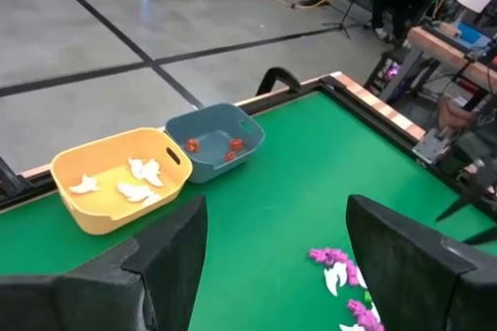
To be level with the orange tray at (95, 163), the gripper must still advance 28.6 cm.
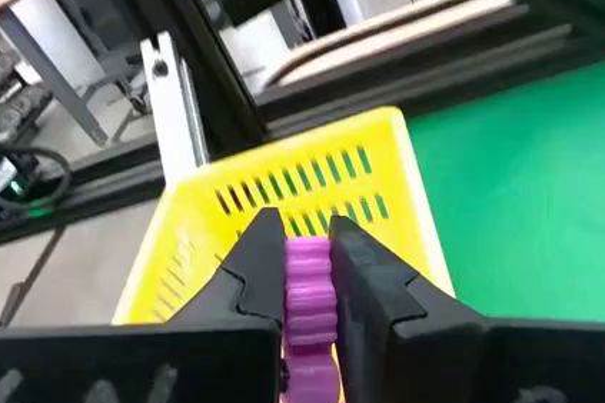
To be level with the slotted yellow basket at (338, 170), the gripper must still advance 8.6 cm.
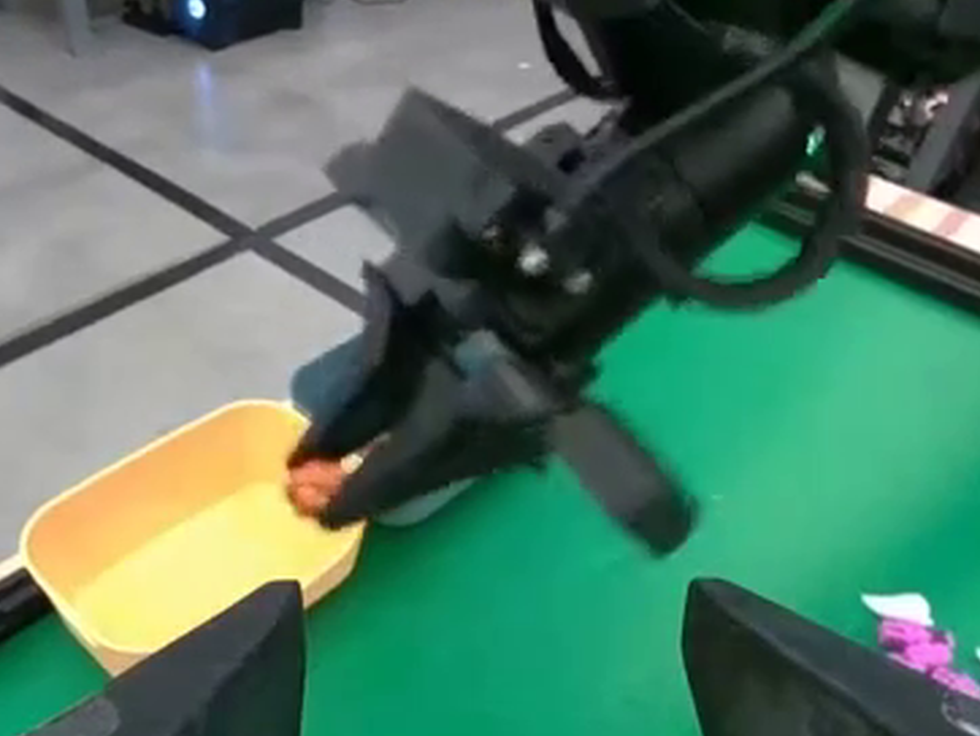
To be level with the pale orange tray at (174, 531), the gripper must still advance 32.8 cm.
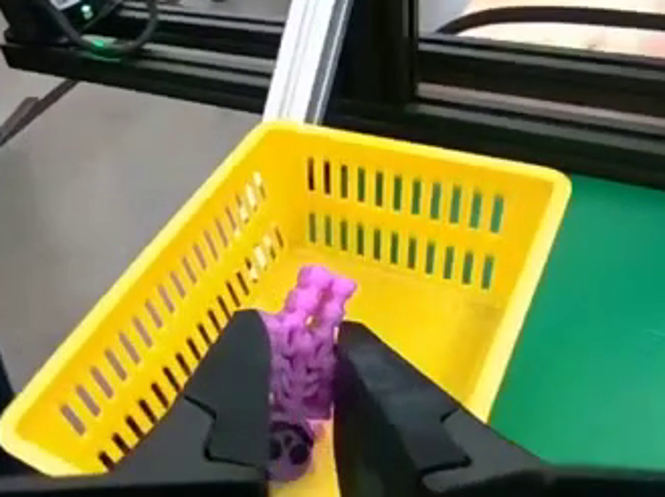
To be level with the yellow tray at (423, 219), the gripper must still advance 11.9 cm.
